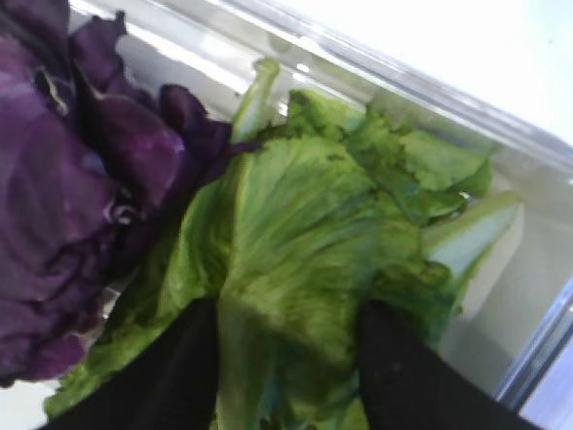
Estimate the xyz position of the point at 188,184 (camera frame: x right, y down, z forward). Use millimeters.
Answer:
(-24, -8, 118)

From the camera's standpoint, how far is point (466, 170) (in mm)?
117

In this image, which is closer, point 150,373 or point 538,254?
point 150,373

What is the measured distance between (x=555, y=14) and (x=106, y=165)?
0.123 meters

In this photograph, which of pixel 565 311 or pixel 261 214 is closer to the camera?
pixel 565 311

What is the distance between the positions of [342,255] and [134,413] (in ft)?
0.204

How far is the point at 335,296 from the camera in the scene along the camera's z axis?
0.120m

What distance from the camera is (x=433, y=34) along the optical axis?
132 mm

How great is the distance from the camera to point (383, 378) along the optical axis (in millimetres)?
96

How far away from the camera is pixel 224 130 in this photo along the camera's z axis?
0.119 meters

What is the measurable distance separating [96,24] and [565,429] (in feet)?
0.578

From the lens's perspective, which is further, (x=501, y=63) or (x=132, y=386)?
(x=501, y=63)

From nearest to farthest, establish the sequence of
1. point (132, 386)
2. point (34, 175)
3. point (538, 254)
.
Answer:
point (132, 386) → point (34, 175) → point (538, 254)

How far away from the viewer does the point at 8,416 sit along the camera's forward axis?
6.81 inches

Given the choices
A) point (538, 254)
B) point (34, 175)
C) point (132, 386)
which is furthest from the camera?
point (538, 254)

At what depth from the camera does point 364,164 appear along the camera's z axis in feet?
0.396

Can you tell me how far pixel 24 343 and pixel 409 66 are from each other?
12.1cm

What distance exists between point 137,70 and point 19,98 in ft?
0.140

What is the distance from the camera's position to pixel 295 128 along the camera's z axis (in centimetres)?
12.4

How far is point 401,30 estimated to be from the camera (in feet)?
0.435

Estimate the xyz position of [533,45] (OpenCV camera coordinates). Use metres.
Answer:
(0.067, -0.046, 0.130)

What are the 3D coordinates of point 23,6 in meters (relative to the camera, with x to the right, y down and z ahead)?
(-0.063, -0.050, 0.114)

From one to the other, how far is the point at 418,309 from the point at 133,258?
72 millimetres
